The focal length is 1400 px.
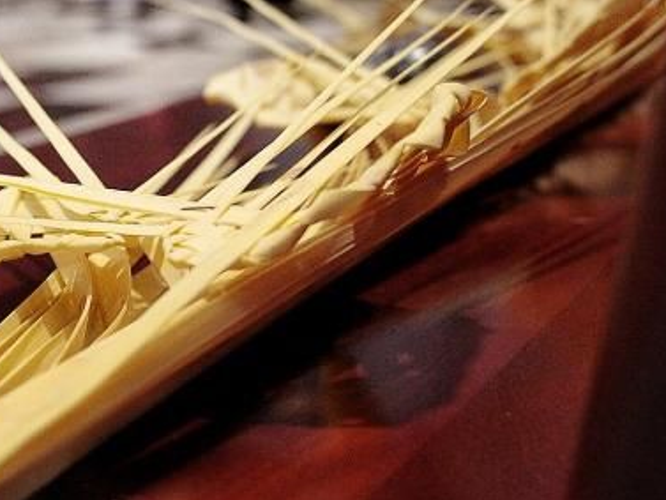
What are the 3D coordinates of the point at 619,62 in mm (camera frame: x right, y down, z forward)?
(134, -89, 682)

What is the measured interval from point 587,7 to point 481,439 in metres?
0.47

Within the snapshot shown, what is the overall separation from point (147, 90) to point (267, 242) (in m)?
3.84

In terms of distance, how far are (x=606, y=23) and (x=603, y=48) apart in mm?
67

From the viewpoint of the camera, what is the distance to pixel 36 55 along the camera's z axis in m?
5.22

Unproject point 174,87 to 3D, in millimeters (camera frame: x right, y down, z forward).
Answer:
(-481, -493, 4214)

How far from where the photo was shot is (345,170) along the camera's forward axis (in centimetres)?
47

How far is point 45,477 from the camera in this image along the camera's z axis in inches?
12.4

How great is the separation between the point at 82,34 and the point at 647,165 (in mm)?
6008

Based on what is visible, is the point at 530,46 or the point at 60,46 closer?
the point at 530,46

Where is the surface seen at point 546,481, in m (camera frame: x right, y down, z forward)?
(0.06, 0.06, 0.40)

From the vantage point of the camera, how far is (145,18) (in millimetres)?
6988

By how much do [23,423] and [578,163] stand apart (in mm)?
625

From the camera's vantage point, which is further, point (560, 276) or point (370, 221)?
point (560, 276)

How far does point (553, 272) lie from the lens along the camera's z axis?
2.04 feet

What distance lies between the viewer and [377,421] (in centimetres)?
44

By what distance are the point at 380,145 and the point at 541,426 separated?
0.46 ft

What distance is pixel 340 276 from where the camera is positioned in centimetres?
54

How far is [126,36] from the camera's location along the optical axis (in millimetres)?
5957

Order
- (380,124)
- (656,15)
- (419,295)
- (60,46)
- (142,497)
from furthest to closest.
(60,46)
(656,15)
(419,295)
(380,124)
(142,497)

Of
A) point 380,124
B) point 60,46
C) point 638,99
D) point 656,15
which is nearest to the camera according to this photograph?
point 380,124

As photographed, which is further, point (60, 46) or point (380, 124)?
point (60, 46)

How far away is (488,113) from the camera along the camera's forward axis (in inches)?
23.4
